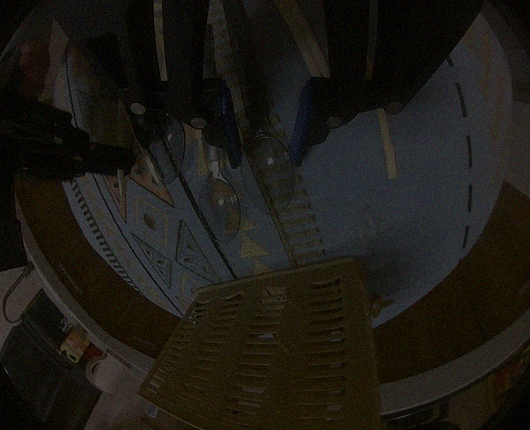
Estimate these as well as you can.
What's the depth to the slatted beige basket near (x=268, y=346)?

11.1 cm

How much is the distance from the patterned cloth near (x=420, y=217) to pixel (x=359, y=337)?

10.2 cm

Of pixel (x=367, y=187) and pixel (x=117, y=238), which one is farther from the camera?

pixel (x=117, y=238)

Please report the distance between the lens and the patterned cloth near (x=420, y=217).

12.7 cm

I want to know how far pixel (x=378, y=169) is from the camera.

12.1 cm

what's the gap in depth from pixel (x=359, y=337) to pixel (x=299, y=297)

4.8 cm

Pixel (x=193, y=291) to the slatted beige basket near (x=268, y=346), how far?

14.2 cm

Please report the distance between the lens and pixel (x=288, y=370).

8.8 cm

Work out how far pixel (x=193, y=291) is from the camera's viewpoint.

22.2 cm

